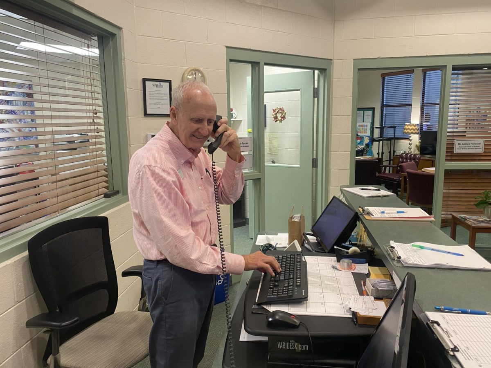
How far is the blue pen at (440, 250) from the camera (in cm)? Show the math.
Edge pixels: (411, 245), (463, 256)
Actual size across the view ≈ 20.0 cm
Size in pixels = sqrt((463 - 411)^2 + (256 - 245)^2) = 53 px
Focal length ≈ 350 px
Depth = focal length * actual size / size in pixels = 350 * 20.0 / 53 = 132.1 cm
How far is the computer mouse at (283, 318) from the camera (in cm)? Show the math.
Edge pixels: (266, 319), (300, 321)
Actual size across the view ≈ 10.5 cm
Size in pixels = sqrt((300 - 266)^2 + (321 - 319)^2) = 34 px
Depth = focal length * actual size / size in pixels = 350 * 10.5 / 34 = 108.1 cm
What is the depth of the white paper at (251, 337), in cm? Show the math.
Edge pixels: (239, 337), (267, 337)
Actual size across the view ≈ 9.9 cm
Size in pixels = 267 - 239 = 28 px
Depth = focal length * actual size / size in pixels = 350 * 9.9 / 28 = 123.8 cm
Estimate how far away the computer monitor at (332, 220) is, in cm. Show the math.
Edge pixels: (350, 206), (321, 247)
Actual size across the view ≈ 26.8 cm
Size in pixels = sqrt((350 - 321)^2 + (247 - 206)^2) = 50 px
Depth = focal length * actual size / size in pixels = 350 * 26.8 / 50 = 187.6 cm
